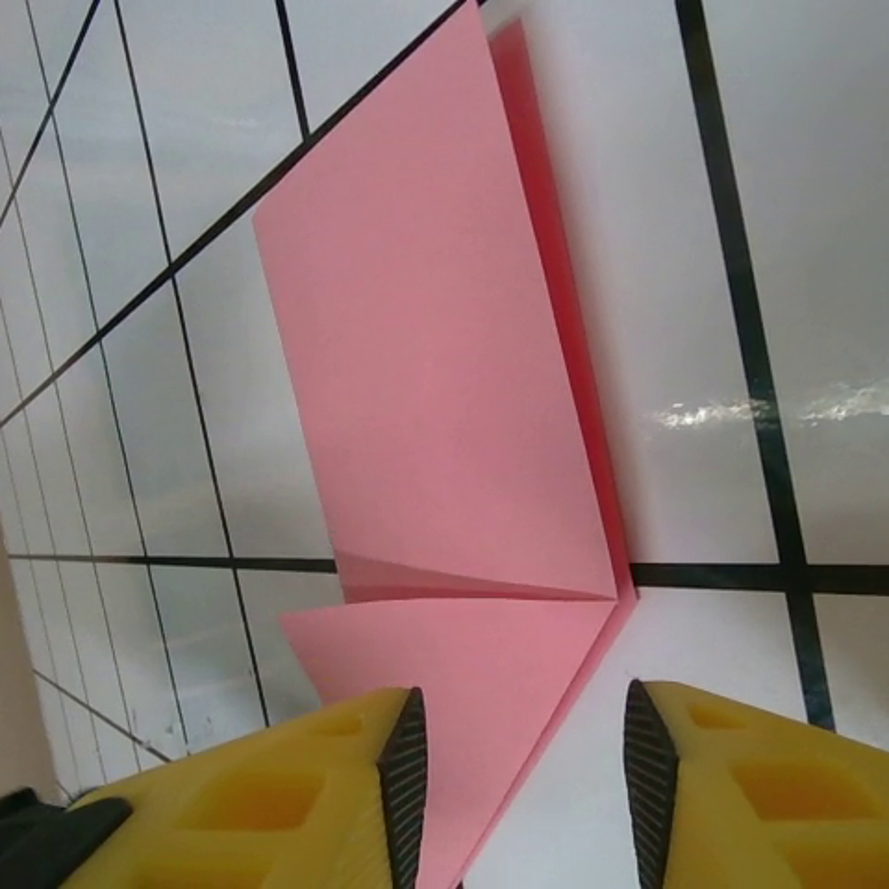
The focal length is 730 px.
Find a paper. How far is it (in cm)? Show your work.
Pixel: (426, 306)
Opposite edges: (364, 101), (498, 818)
Size in the image = sqrt((498 - 364)^2 + (818 - 101)^2) = 729 px
True size: about 15.4 cm
Distance from the camera = focal length * true size / size in the image = 730 * 15.4 / 729 = 15.4 cm
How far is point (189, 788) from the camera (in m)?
0.067
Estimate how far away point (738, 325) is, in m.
0.098
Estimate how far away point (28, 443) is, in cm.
47.2
